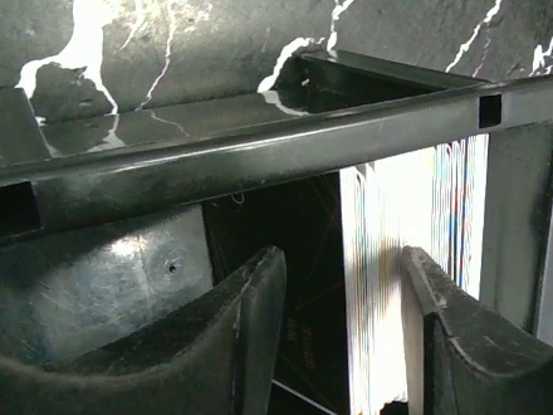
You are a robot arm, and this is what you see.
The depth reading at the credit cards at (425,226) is 13.5 centimeters.
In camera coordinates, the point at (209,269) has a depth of 18.5 centimeters.
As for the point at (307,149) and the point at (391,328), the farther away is the point at (391,328).
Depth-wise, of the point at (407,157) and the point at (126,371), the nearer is the point at (126,371).
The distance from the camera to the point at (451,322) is 8.5 centimeters.
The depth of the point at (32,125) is 11.4 centimeters.
